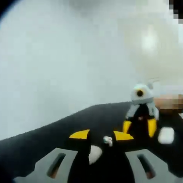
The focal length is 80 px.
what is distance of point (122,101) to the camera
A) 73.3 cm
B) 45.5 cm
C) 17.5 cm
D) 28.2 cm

A

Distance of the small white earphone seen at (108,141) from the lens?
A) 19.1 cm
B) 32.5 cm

A

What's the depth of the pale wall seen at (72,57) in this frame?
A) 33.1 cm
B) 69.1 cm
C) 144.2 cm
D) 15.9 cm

B

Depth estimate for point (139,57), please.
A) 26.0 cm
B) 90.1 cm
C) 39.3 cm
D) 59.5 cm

D

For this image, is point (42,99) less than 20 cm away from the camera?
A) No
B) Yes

A

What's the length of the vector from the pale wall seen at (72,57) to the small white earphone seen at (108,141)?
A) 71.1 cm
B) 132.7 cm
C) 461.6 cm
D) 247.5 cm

A

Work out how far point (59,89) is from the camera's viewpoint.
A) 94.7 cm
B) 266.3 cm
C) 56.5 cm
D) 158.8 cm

C

